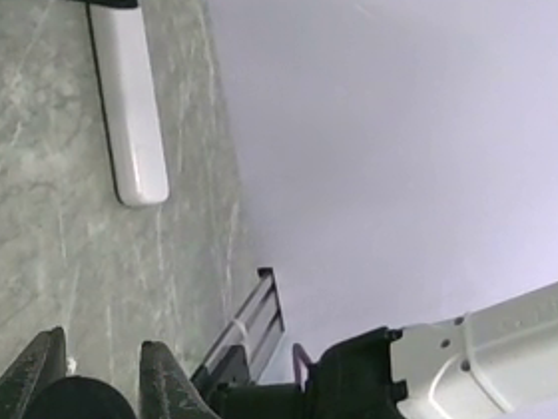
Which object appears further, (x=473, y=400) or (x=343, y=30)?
(x=343, y=30)

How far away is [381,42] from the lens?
771mm

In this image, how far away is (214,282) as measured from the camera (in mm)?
639

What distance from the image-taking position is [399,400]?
0.495 m

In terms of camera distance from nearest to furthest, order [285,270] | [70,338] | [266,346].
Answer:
[70,338], [266,346], [285,270]

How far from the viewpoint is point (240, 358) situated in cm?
64.0

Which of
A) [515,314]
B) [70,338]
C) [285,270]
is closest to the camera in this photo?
[70,338]

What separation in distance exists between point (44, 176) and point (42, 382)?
10.92 inches

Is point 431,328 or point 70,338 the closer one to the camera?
point 70,338

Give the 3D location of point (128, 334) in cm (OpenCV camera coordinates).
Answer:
(-8.8, 7.3, 44.8)

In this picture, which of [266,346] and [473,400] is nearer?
[473,400]

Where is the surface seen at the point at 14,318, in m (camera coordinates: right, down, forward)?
(-0.115, 0.047, 0.327)

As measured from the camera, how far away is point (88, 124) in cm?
43.9

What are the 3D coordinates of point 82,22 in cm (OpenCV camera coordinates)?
(-11.5, -10.9, 45.1)

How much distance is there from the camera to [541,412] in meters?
0.847

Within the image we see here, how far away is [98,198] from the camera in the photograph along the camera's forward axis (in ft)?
1.429

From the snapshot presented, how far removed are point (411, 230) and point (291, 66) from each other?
20.0cm

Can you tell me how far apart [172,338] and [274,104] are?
34.3 cm

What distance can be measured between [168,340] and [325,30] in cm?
38.5

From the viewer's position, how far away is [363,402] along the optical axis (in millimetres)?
503

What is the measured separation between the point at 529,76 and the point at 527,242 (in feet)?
0.508

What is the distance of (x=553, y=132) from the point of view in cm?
76.7

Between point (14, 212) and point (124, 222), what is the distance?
0.129 metres
